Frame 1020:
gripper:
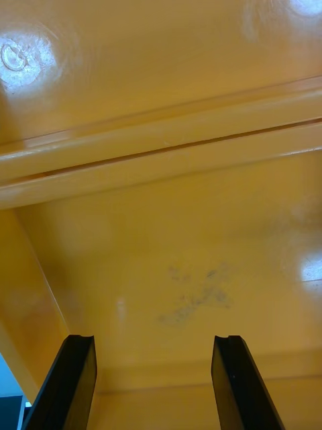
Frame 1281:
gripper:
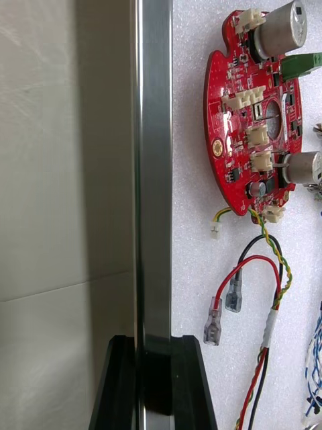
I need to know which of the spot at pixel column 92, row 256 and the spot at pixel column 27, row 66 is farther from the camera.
the spot at pixel column 92, row 256
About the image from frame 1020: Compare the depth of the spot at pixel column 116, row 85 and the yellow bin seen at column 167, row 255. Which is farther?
the yellow bin seen at column 167, row 255
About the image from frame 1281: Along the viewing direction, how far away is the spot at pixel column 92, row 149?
approx. 0.098 meters
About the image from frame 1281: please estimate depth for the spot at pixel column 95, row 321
approx. 0.108 meters
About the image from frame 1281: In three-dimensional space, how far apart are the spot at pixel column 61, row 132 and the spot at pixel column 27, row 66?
approx. 0.022 meters
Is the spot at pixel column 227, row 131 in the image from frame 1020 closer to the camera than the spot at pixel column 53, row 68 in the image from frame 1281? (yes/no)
no
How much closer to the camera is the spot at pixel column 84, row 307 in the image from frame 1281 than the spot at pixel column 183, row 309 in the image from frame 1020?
0.162 meters
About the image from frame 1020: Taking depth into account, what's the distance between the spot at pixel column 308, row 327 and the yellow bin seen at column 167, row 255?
approx. 0.170 meters
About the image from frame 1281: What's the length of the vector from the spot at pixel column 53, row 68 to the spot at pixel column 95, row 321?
approx. 0.095 meters
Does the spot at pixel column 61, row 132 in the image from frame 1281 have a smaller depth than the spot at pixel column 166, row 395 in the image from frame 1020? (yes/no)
yes
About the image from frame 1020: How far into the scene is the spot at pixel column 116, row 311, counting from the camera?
approx. 0.273 meters
